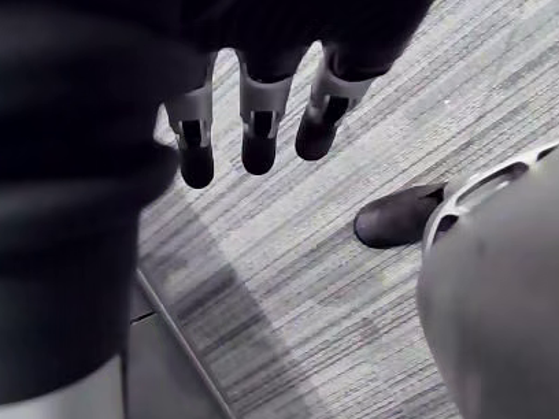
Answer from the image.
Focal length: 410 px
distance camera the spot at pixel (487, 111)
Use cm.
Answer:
58.4 cm, roughly.
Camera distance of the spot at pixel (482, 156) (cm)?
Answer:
58.3 cm or so.
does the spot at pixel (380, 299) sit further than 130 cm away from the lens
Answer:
no
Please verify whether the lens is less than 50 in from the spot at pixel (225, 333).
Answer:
yes
